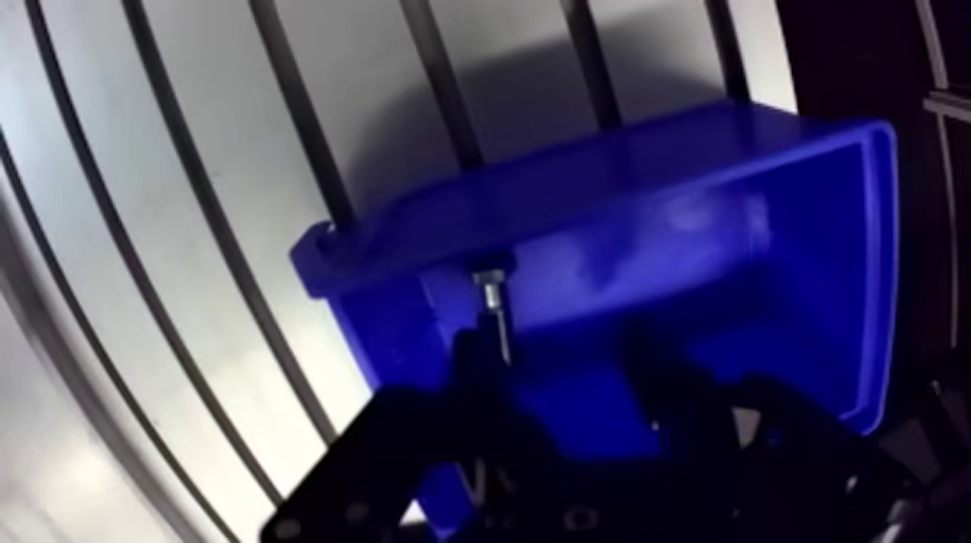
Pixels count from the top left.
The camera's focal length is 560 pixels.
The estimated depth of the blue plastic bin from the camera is 193 mm.
